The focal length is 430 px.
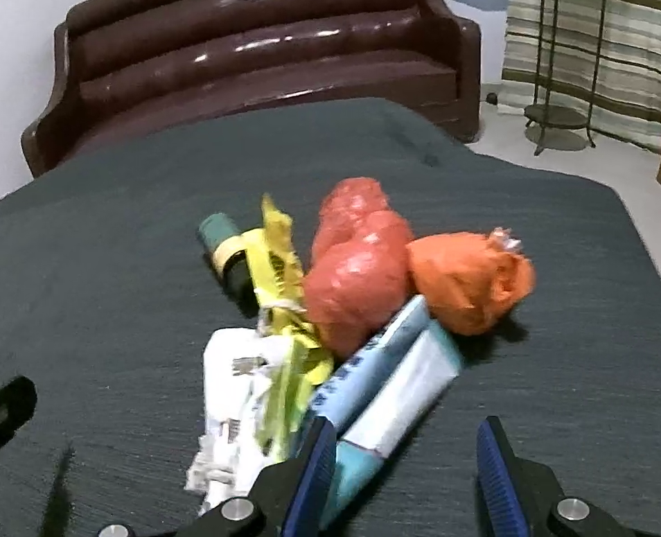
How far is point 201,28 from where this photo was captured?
66.69 inches

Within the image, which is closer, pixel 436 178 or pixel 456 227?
pixel 456 227

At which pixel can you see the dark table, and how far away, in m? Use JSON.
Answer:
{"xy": [62, 292], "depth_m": 0.247}

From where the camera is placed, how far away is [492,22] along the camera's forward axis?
1.769m

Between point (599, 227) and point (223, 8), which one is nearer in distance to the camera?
point (599, 227)

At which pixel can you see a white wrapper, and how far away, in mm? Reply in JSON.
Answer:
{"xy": [235, 389], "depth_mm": 143}

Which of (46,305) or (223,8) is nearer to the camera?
(46,305)

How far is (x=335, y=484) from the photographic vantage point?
0.377ft

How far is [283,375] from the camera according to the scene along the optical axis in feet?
0.438

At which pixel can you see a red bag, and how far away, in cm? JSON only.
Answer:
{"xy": [356, 278], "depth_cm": 15.0}

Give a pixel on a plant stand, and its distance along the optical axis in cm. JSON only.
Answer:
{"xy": [556, 116], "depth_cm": 152.9}

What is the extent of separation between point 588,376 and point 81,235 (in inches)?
13.97

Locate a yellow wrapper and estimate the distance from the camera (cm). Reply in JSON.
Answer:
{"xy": [276, 265], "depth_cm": 18.9}

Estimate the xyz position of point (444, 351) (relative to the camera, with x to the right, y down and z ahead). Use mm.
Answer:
(42, 31, 152)

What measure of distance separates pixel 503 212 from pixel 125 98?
1.969 metres

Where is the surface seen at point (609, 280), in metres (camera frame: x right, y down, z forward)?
(0.135, 0.003, 0.178)

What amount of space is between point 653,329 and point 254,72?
1.891 m

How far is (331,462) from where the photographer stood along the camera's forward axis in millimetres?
104

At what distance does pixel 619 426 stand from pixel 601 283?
8.2 centimetres

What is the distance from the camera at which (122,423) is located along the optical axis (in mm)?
158

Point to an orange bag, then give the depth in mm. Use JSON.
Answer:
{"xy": [467, 282], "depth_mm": 145}

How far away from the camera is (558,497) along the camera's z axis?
69mm

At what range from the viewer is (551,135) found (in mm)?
1577
